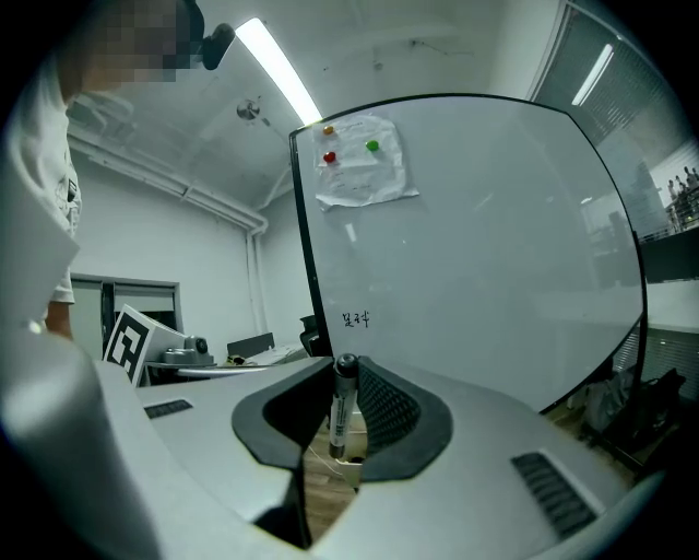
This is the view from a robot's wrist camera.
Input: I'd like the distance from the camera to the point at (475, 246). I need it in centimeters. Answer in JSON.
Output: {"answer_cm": 25.8}
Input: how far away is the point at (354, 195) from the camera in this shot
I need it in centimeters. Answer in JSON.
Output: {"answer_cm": 31.7}
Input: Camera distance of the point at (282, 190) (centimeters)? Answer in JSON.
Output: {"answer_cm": 245.4}
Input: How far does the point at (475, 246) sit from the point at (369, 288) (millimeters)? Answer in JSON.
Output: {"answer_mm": 212}
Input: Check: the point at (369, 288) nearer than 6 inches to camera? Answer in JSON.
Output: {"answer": false}
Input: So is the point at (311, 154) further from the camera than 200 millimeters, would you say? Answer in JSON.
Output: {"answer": true}
